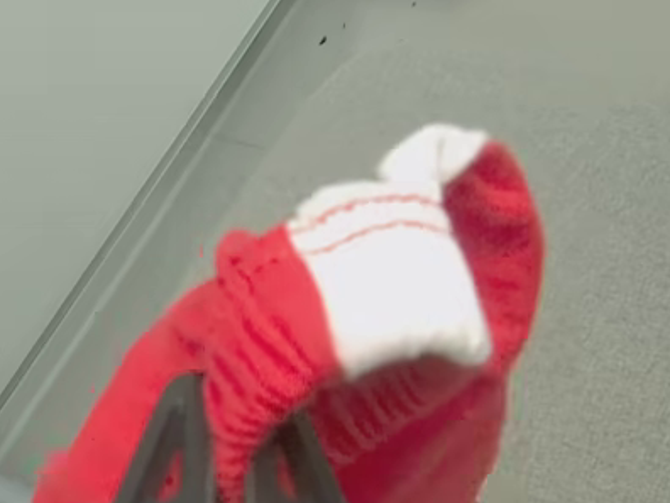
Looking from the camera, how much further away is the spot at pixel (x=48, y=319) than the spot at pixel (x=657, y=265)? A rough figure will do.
14 inches
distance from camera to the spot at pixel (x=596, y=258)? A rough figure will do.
20 inches
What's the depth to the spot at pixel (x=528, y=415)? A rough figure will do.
17 inches
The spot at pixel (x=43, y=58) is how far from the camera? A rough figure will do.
30 inches
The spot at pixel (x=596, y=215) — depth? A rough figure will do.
21 inches
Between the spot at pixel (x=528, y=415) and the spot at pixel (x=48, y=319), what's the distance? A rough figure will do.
23 inches
